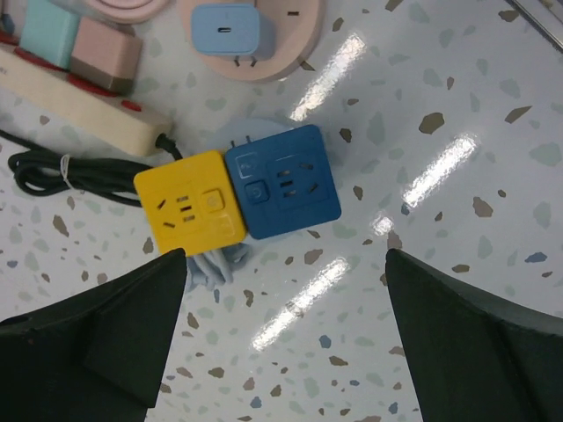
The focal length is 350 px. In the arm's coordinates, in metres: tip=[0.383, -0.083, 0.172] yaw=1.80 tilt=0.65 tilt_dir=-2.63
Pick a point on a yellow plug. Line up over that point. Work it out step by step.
Yellow plug: pixel (188, 200)
Going straight down, the gripper lands at: (307, 219)
Error right in the picture ≈ -0.072 m
Error up in the picture ≈ 0.011 m
Picture right, in the arm's axes = (cos(yaw), sin(yaw)) = (cos(1.80), sin(1.80)) = (-0.227, 0.974)
Picture up, in the arm's axes = (-sin(yaw), cos(yaw)) = (-0.974, -0.227)
Move = error right × picture right + error up × picture up = -0.072 × (-0.227, 0.974) + 0.011 × (-0.974, -0.227) = (0.006, -0.073) m
Target = tip + move = (0.383, -0.083) + (0.006, -0.073) = (0.389, -0.156) m
Length of the move = √(0.006² + (-0.073)²) = 0.073 m
Already lined up (within 0.02 m)? 0.073 ≥ 0.02, so no
